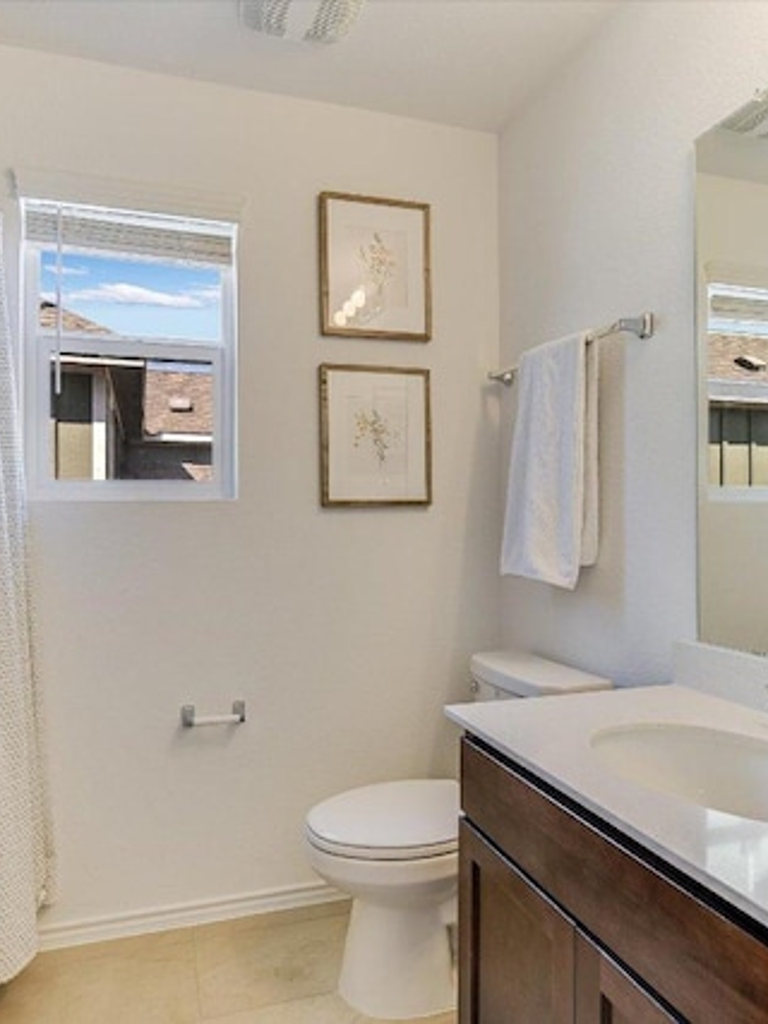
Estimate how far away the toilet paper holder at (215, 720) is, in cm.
199.1
